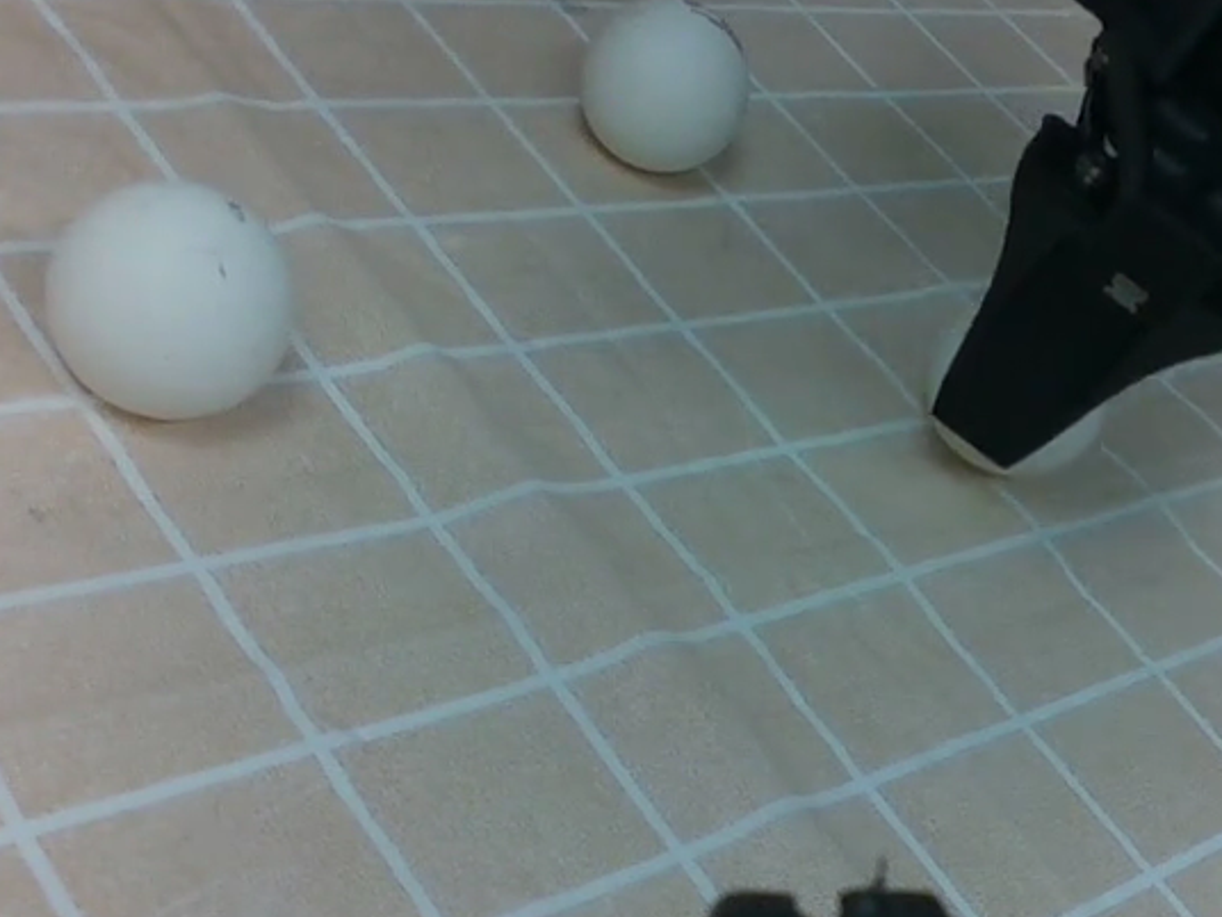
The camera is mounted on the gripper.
width of the white ball at 169,315 in scene = 3.8 cm
range to the white ball at 169,315 = 32.6 cm
